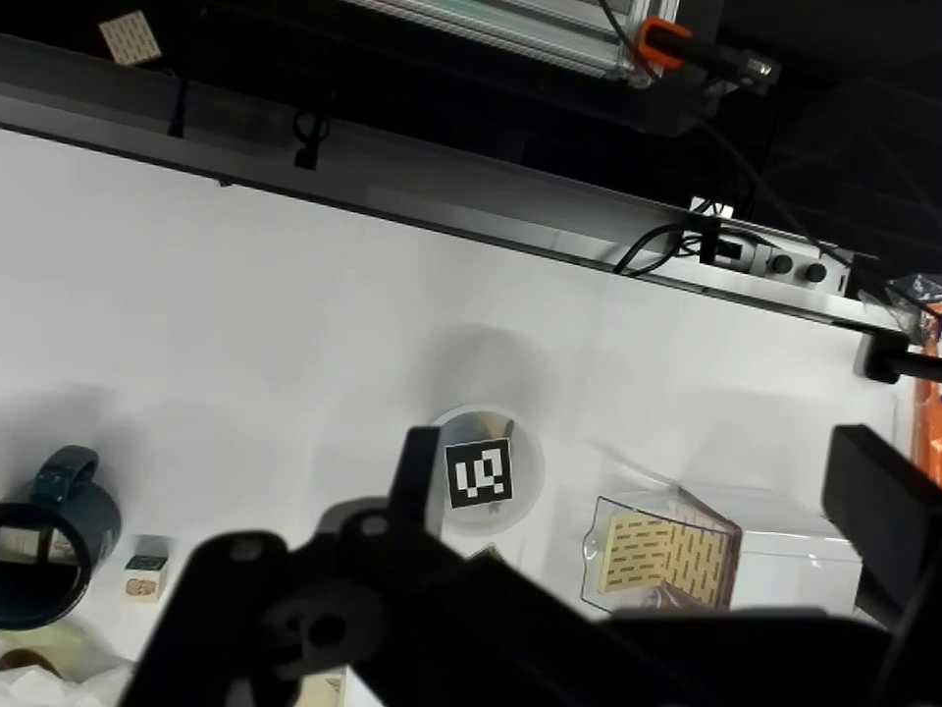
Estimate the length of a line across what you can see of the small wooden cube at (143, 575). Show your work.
Actual span ≈ 4.0 cm
Opposite edges: (140, 601), (146, 555)
Apparent span = √((146 - 140)² + (601 - 555)²) = 46 px
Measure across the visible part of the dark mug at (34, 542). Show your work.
Actual span ≈ 9.7 cm
Opposite edges: (4, 499), (77, 602)
Apparent span = √((77 - 4)² + (602 - 499)²) = 126 px
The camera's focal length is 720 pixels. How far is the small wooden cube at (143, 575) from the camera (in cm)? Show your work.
Depth = focal length × actual span / apparent span = 720 × 4.0 / 46 = 62.6 cm
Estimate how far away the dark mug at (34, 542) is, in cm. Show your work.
Depth = focal length × actual span / apparent span = 720 × 9.7 / 126 = 55.4 cm
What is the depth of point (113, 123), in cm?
63.5
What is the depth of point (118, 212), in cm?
60.5
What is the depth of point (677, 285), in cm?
76.6
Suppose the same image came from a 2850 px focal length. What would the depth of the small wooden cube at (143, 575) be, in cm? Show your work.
Depth = focal length × actual span / apparent span = 2850 × 4.0 / 46 = 247.8 cm
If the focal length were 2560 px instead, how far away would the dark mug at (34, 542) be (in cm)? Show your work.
Depth = focal length × actual span / apparent span = 2560 × 9.7 / 126 = 197.1 cm
